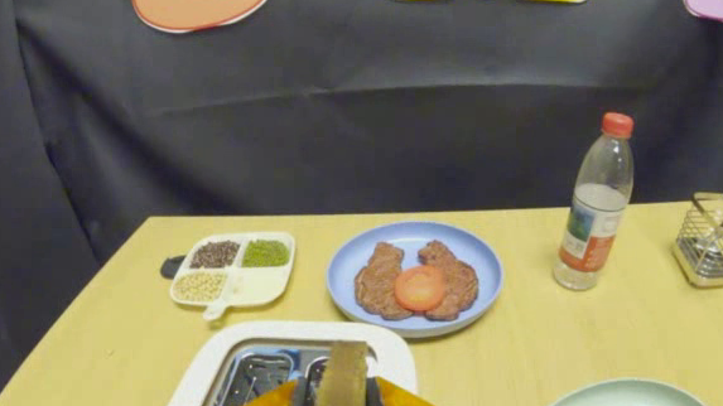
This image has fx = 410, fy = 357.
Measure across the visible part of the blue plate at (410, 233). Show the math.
Real size ~ 21.3 cm
Edge pixels: (327, 279), (501, 279)
Size in the image = 501 - 327 = 174 px
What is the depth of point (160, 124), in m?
0.723
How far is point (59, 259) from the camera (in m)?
0.736
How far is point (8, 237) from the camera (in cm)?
60.2
